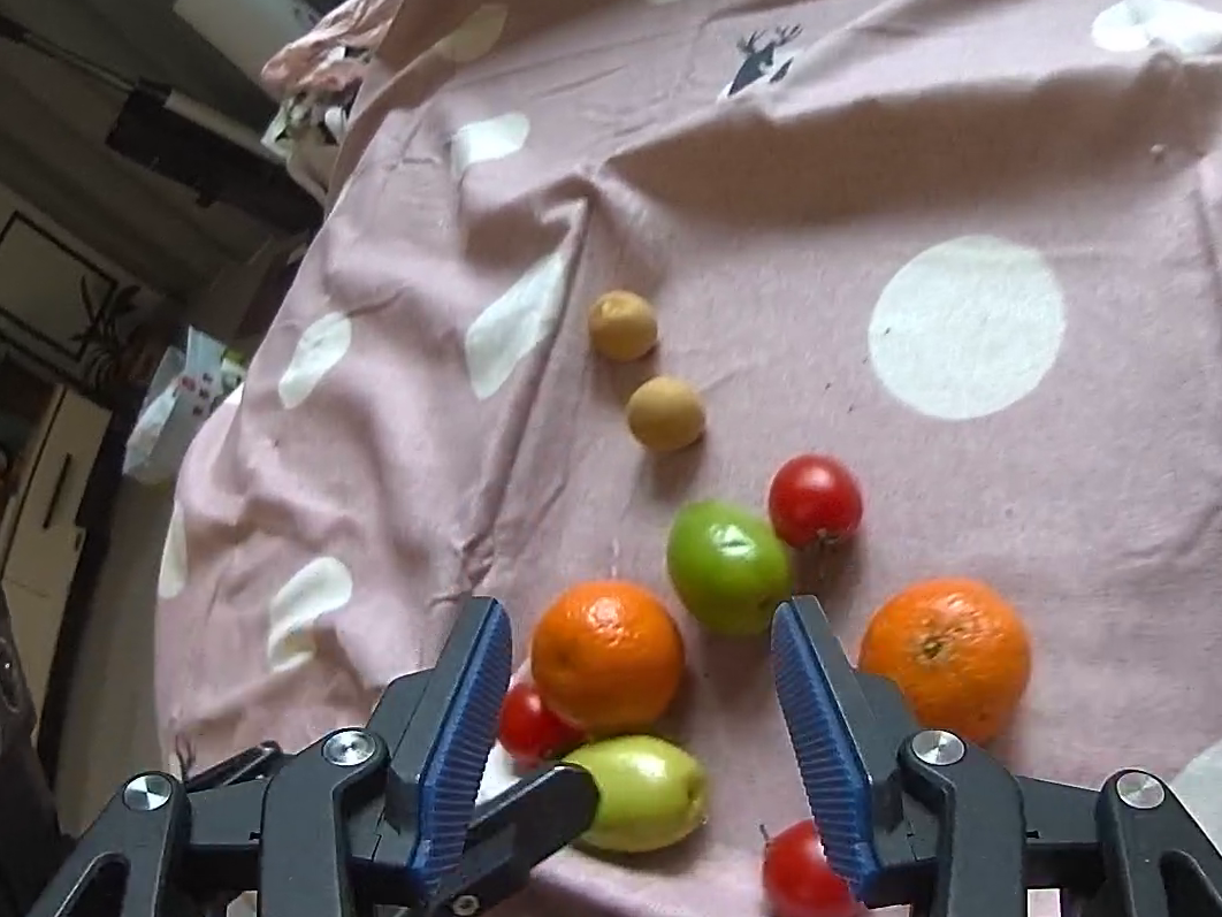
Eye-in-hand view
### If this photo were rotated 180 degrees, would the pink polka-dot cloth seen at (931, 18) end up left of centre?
Yes.

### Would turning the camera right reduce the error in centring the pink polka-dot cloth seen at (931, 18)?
Yes.

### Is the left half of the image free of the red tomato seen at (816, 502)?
Yes.

